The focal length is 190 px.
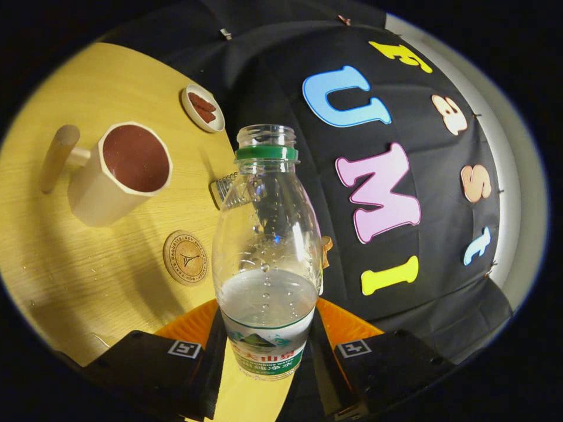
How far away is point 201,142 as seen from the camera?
0.426 meters

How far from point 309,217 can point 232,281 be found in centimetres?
5.5

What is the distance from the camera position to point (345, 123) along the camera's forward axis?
58.2cm

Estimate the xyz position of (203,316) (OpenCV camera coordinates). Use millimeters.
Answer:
(-49, 78, 98)

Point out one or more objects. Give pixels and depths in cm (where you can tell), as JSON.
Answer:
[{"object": "round wooden coaster", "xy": [186, 257], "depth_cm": 24.2}, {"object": "black cloth wall", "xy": [417, 281], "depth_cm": 67.2}, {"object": "table", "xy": [65, 258]}, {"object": "cream cup", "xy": [121, 172]}, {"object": "small white dish", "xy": [203, 108], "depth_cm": 44.8}]

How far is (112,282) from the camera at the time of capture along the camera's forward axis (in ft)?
0.408

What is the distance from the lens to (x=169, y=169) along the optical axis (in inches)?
5.59

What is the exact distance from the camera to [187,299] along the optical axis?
21.0cm

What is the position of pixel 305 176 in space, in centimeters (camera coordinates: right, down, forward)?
(8.3, -13.4, 64.3)

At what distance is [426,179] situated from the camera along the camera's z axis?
58.5 centimetres

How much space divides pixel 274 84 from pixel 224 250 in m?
0.760

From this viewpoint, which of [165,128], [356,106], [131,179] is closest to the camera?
[131,179]

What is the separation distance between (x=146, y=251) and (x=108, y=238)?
5.4 cm

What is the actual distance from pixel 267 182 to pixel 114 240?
0.191m

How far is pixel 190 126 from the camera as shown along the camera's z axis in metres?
0.396

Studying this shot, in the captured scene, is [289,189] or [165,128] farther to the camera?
[165,128]

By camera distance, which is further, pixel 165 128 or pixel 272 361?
pixel 165 128

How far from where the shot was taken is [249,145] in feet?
0.302
